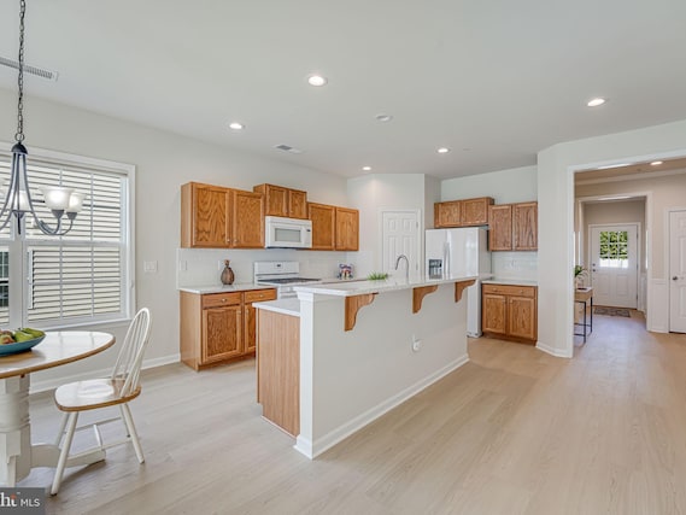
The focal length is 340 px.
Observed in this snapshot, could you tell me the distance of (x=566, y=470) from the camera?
2.02 metres

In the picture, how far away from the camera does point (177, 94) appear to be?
3.02m

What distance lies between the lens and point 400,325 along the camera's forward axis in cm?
298

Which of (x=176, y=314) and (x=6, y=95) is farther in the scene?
(x=176, y=314)

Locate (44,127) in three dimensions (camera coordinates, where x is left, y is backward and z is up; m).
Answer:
(2.79, -3.19, 1.21)

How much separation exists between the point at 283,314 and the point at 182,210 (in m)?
2.43

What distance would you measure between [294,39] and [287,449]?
8.86 ft

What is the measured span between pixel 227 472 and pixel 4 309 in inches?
105

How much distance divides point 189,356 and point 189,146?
2.51m

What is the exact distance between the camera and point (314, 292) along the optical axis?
7.04 feet

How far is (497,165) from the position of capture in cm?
537

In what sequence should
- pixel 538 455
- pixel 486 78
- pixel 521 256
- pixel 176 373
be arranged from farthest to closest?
pixel 521 256 > pixel 176 373 > pixel 486 78 > pixel 538 455

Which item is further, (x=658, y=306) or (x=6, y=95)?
(x=658, y=306)

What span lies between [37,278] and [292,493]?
10.3 feet

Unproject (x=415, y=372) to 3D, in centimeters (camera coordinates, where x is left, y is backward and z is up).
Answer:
(-68, -318, -108)

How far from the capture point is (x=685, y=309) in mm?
5442

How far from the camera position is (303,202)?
5.17 meters

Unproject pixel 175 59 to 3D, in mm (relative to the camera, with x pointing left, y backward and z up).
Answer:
(1214, -2473, 1435)

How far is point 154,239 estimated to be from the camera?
3.92 m

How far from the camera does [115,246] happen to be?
370 cm

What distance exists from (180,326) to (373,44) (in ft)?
11.9

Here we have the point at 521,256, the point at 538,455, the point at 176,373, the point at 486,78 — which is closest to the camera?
the point at 538,455
